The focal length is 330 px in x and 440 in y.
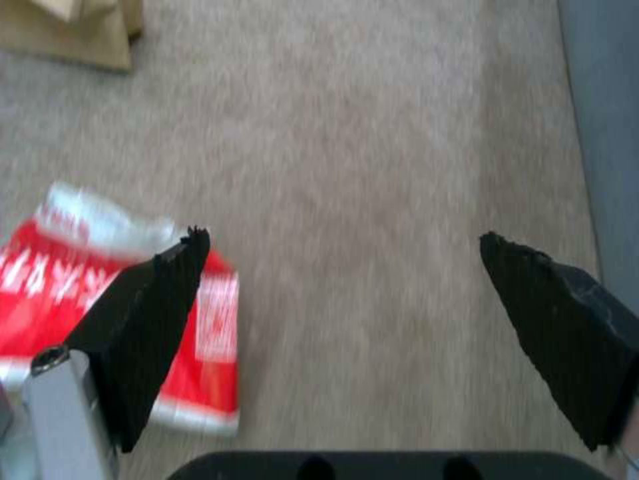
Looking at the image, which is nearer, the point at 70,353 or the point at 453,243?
the point at 70,353

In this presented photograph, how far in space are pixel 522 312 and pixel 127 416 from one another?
11.1 cm

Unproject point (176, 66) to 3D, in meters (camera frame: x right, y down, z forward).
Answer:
(-0.142, -0.130, 0.320)

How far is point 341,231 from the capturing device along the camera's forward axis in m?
0.280

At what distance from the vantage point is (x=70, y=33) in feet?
0.906

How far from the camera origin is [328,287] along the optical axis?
25.5cm

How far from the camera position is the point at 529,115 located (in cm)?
40.7

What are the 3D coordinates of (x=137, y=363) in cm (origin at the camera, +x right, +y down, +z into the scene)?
(-4.4, 2.2, 7.8)

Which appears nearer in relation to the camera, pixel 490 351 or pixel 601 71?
pixel 490 351

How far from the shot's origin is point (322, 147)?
0.315 m

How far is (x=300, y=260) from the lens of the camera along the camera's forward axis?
26.0cm

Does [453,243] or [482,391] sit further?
[453,243]

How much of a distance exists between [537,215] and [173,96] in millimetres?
372

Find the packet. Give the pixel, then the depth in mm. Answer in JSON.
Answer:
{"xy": [40, 286], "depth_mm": 196}

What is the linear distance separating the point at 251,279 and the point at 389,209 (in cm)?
13.5

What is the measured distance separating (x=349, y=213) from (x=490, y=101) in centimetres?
24.6

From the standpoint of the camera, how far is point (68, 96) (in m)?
0.279

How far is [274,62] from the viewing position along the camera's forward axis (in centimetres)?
35.1
